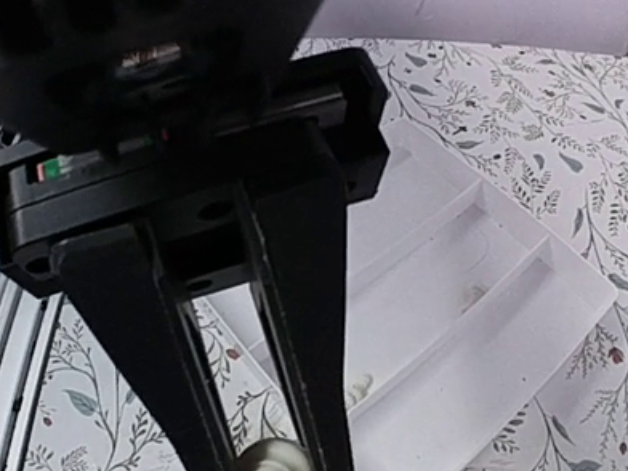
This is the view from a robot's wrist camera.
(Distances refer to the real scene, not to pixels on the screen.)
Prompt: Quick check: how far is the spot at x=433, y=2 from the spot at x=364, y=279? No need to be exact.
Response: roughly 18 inches

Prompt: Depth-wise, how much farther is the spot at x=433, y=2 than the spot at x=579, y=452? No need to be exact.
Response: roughly 13 inches

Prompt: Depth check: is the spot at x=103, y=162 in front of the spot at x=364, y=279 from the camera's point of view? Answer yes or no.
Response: yes

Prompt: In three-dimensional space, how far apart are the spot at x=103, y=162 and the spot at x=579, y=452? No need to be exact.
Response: roughly 16 inches

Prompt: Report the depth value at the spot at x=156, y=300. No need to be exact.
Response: roughly 4 inches

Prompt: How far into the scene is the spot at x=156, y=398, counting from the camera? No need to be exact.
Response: roughly 4 inches

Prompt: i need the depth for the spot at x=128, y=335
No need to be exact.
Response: roughly 4 inches

